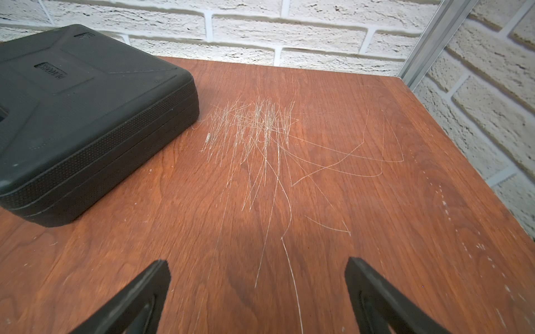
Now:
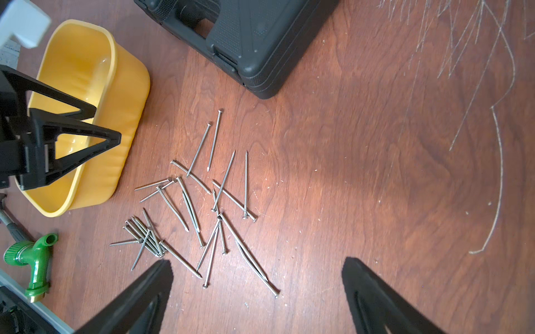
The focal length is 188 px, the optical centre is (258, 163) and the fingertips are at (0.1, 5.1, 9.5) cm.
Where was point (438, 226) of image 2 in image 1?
out of view
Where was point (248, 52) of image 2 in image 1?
[4, 165]
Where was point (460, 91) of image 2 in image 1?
[258, 223]
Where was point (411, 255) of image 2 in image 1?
out of view
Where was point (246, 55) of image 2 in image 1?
[3, 169]
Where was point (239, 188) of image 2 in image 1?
out of view
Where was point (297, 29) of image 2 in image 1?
[99, 153]
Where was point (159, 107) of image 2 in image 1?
out of view
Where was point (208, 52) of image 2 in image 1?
out of view
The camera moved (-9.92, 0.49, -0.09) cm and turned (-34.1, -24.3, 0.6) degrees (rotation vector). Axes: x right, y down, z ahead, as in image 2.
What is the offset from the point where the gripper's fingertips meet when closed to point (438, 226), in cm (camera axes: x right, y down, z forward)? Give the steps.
Match in image 1: out of view, so can't triangulate
Depth ≈ 16.2 cm
Right of the camera ≈ 15.6 cm
Down from the camera ≈ 5.0 cm
Offset = (right, down, depth) - fingertips = (15.6, 5.0, 16.2) - (0.1, 5.1, 9.5) = (15.5, -0.1, 6.7) cm
Is that point where the fingertips would close? no
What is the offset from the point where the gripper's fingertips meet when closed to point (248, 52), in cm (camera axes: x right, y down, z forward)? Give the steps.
Match in image 1: (4, 165)
Lens distortion: small
With the camera's turn undone = (4, 165) rotated by (34.1, 24.3, -0.6) degrees = (133, 62)
Parallax in x = 133 - 248 = -115 px
Pixels from centre = 133 - 258 = -125 px
Depth = (focal length · move right - pixels from centre · move ahead) / parallax = (188 · (-9.92) - (-125) · (-0.09)) / (-115) = (-1864.96 - 11.25) / (-115) = -1876.21 / (-115) = 16.3 cm
Right of the camera ≈ -0.8 cm
Down from the camera ≈ -9.0 cm
Offset = (right, down, depth) - fingertips = (-0.8, -9.0, 16.3) - (0.1, 5.1, 9.5) = (-0.9, -14.1, 6.8) cm
Is that point where the fingertips would close? no
